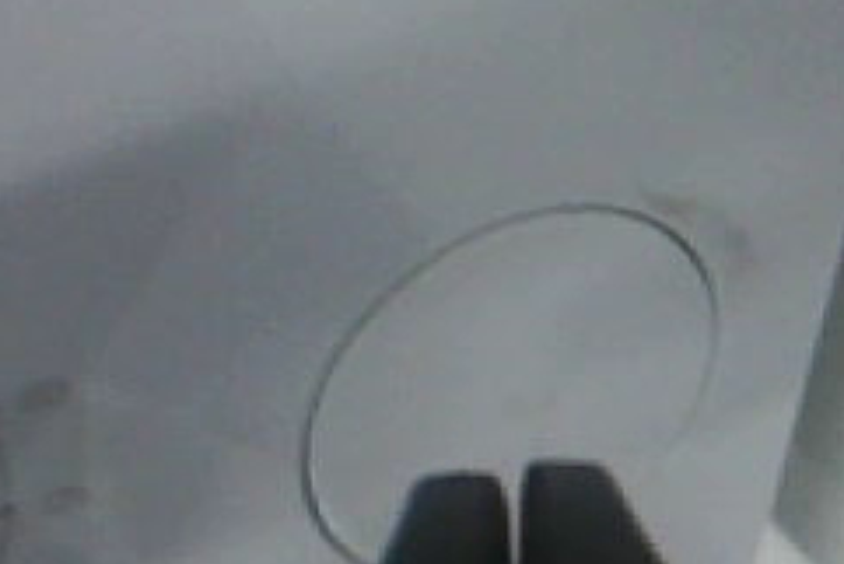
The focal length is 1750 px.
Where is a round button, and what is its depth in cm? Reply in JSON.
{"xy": [548, 338], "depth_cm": 13.4}
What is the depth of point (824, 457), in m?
0.18
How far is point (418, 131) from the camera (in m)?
0.12
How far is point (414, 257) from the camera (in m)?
0.12
